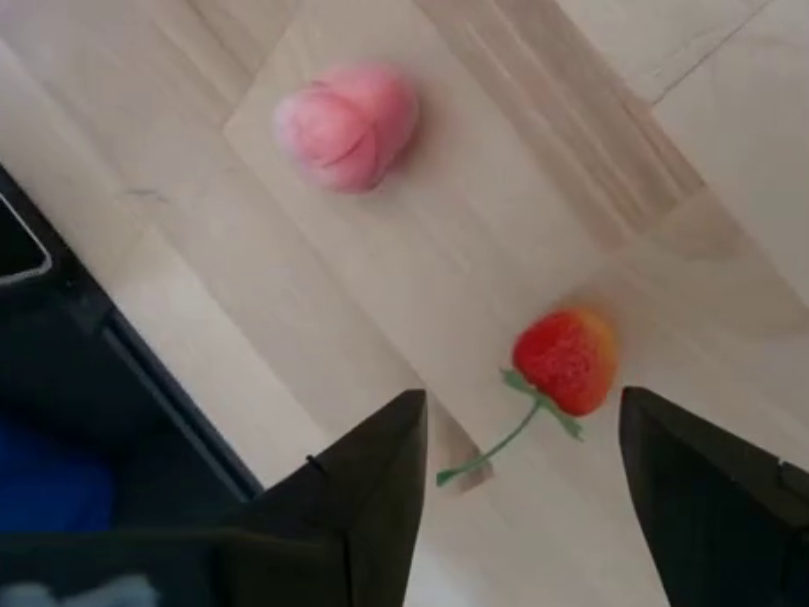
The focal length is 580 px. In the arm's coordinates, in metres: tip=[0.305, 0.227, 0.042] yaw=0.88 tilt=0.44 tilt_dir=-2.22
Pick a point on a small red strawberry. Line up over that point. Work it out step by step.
Small red strawberry: pixel (566, 361)
Spot straight below the gripper: (568, 348)
Error right in the picture ~ 0.000 m
Error up in the picture ~ -0.003 m
Picture right, in the arm's axes = (cos(yaw), sin(yaw)) = (cos(0.88), sin(0.88)) = (0.637, 0.771)
Picture up, in the arm's axes = (-sin(yaw), cos(yaw)) = (-0.771, 0.637)
Move = error right * picture right + error up * picture up = 0.000 * (0.637, 0.771) + (-0.003) * (-0.771, 0.637) = (0.002, -0.002) m
Goal = tip + move = (0.305, 0.227) + (0.002, -0.002) = (0.307, 0.225) m
Distance to move = sqrt(0.002**2 + (-0.002)**2) = 0.003 m
Lined up before moving (within 0.02 m)? 0.003 < 0.02, so yes
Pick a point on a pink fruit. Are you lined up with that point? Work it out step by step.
Pink fruit: pixel (346, 128)
Spot straight below the gripper: (568, 348)
Error right in the picture ~ -0.051 m
Error up in the picture ~ 0.049 m
Picture right, in the arm's axes = (cos(yaw), sin(yaw)) = (cos(0.88), sin(0.88)) = (0.637, 0.771)
Picture up, in the arm's axes = (-sin(yaw), cos(yaw)) = (-0.771, 0.637)
Move = error right * picture right + error up * picture up = -0.051 * (0.637, 0.771) + 0.049 * (-0.771, 0.637) = (-0.070, -0.008) m
Goal = tip + move = (0.305, 0.227) + (-0.070, -0.008) = (0.235, 0.219) m
Distance to move = sqrt((-0.070)**2 + (-0.008)**2) = 0.070 m
Lined up (within 0.02 m)? 0.070 >= 0.02, so no
